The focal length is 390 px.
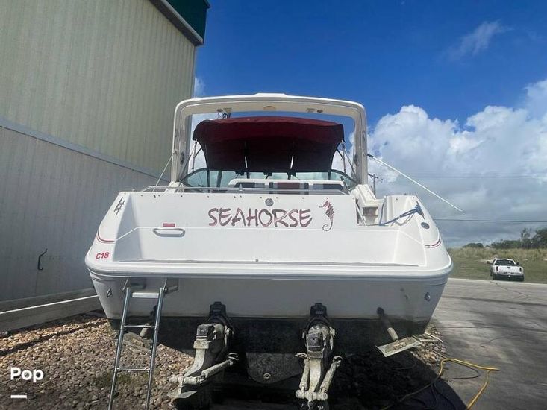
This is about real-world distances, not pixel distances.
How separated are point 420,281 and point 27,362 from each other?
4043 mm

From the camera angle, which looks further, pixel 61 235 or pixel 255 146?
pixel 61 235

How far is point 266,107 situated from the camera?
4.26m

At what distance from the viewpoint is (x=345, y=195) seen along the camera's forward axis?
10.0 feet

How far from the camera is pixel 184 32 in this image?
10.7 metres

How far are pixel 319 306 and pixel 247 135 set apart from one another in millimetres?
2195

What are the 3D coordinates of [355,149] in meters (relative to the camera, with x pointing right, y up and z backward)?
(0.96, 0.65, -4.58)

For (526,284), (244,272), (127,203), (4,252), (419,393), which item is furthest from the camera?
(526,284)

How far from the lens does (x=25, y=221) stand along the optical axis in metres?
6.18

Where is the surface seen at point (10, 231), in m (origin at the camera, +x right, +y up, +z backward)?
(-4.02, -0.40, -5.96)

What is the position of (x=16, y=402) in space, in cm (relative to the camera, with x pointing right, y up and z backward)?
(-211, -162, -320)

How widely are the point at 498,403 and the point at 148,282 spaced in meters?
3.56

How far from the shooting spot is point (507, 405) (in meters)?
3.78

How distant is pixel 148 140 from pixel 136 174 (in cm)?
95

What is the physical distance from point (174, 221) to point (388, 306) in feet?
5.47

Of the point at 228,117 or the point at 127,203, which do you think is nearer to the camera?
the point at 127,203

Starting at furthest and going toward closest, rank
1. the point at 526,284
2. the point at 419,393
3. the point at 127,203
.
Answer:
the point at 526,284
the point at 419,393
the point at 127,203

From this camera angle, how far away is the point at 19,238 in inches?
240

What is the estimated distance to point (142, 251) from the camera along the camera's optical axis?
9.32 ft

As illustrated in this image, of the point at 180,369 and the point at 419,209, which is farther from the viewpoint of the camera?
the point at 180,369

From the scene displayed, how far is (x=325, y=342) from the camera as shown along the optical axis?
2506 mm

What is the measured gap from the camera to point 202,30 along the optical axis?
11.3 m

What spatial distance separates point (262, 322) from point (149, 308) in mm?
805
